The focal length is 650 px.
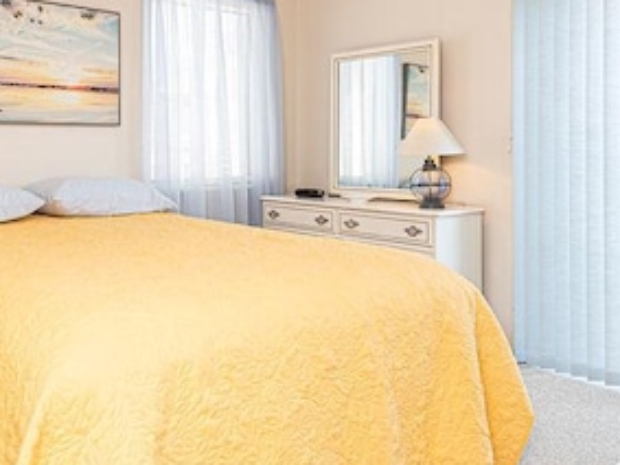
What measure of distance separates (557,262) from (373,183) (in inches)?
46.0

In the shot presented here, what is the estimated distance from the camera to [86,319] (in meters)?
1.39

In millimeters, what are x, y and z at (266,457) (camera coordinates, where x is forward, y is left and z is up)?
(1559, 113, -504)

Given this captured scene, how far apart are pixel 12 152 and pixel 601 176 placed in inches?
115

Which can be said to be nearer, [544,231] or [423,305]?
[423,305]

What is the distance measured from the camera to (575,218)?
3.49 metres

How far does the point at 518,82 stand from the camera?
11.8ft

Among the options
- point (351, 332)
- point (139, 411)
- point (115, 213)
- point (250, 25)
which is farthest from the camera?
point (250, 25)

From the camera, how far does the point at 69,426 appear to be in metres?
1.23

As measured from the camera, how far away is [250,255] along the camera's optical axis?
219 cm

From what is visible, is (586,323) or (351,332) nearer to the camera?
(351,332)

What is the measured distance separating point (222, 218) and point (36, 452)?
3.03 m

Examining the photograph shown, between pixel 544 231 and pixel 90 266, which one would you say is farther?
pixel 544 231

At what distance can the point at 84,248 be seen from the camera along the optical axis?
2.22 m

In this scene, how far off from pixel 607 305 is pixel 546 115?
0.96 meters

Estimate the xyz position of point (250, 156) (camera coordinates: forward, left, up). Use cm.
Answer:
(434, 41, 52)

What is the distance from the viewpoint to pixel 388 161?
4190mm

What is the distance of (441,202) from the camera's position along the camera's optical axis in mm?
3808

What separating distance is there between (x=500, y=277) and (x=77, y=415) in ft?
9.75

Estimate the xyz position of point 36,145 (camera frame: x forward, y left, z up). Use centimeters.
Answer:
(325, 146, 46)

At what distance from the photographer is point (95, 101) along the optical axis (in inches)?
136

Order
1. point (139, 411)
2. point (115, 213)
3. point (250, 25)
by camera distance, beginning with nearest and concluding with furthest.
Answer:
point (139, 411) → point (115, 213) → point (250, 25)

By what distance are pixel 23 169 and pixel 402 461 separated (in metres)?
2.35
